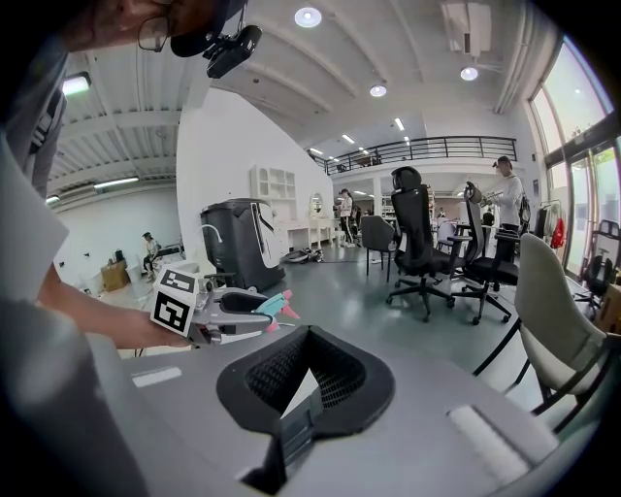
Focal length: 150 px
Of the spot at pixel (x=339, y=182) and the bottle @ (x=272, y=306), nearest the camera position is the bottle @ (x=272, y=306).
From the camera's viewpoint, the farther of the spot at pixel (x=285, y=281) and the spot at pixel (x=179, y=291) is the spot at pixel (x=285, y=281).
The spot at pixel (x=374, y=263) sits 8.0 feet from the camera.
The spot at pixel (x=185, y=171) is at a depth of 4.2 feet.
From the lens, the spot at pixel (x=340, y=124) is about 16.8 feet away.
